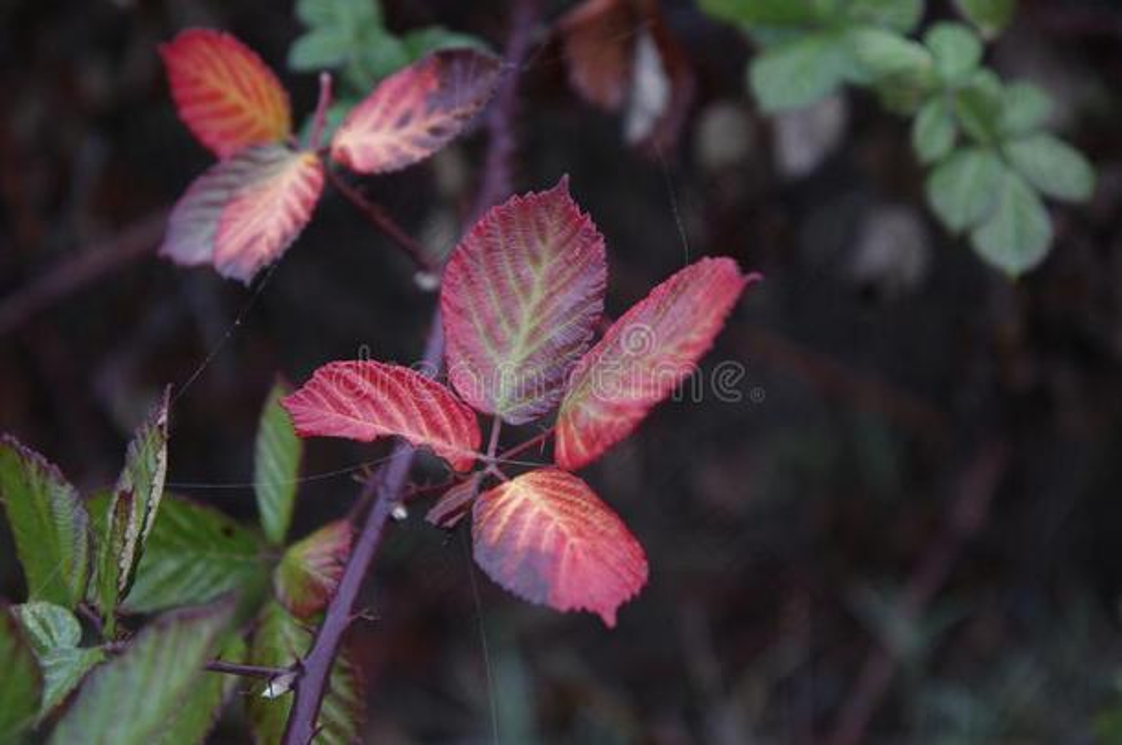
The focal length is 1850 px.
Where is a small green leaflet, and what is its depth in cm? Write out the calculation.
Position in the image: (131, 512)
Edge pixels: (107, 631), (168, 389)
Span in the image = √((168 − 107)² + (631 − 389)²) = 250 px
Actual span ≈ 5.2 cm
Depth = focal length × actual span ÷ span in the image = 1850 × 5.2 ÷ 250 = 38.5 cm
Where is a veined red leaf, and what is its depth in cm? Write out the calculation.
Position in the image: (523, 302)
Edge pixels: (492, 412), (561, 179)
Span in the image = √((561 − 492)² + (412 − 179)²) = 243 px
Actual span ≈ 5.2 cm
Depth = focal length × actual span ÷ span in the image = 1850 × 5.2 ÷ 243 = 39.6 cm
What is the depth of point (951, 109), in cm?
53.9
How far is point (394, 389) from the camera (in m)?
0.391
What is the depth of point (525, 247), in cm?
39.8
